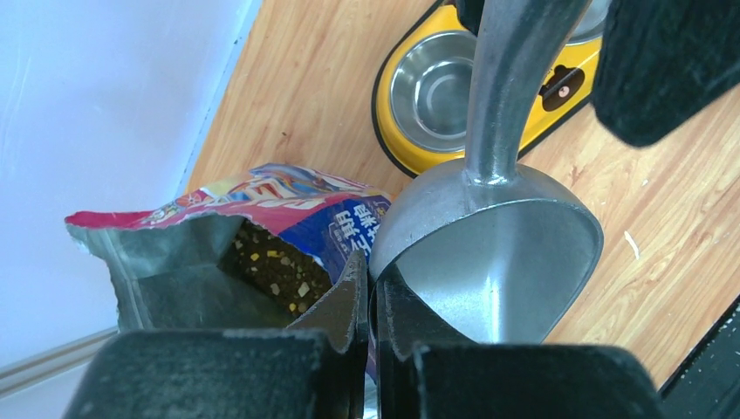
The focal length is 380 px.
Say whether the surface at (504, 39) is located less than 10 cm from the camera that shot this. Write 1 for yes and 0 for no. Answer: 1
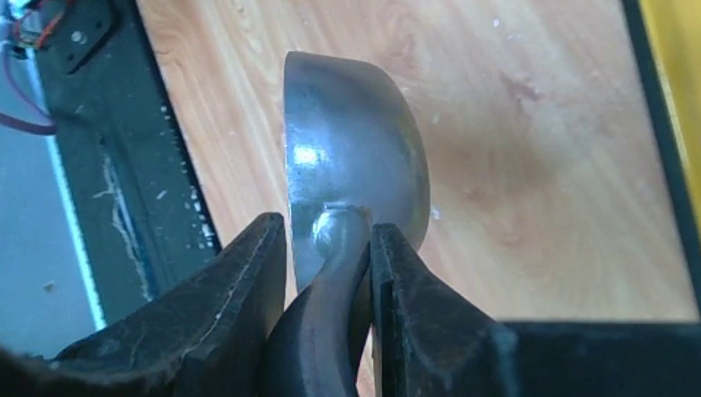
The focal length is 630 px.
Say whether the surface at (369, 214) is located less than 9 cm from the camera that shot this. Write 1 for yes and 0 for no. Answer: 0
